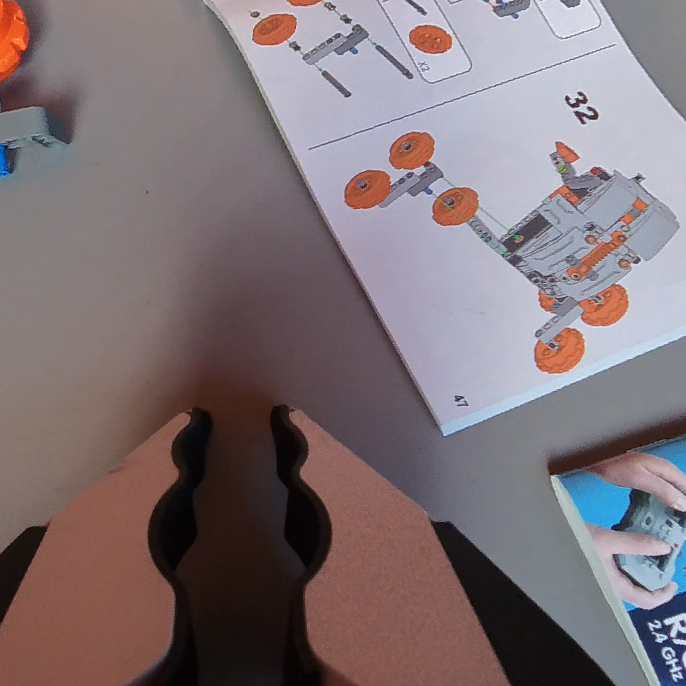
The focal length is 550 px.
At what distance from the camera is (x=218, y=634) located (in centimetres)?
12.3

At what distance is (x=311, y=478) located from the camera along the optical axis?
104 mm

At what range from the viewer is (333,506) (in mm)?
97

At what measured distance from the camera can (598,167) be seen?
0.211m

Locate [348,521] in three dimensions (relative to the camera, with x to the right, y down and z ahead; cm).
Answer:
(0.1, 3.1, 9.3)

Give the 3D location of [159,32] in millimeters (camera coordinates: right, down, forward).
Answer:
(-69, -108, 220)

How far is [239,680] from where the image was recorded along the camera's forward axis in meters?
0.118

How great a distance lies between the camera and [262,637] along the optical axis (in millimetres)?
124

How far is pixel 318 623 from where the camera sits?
0.071m

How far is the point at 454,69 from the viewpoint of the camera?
0.221 meters

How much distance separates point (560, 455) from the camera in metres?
0.161
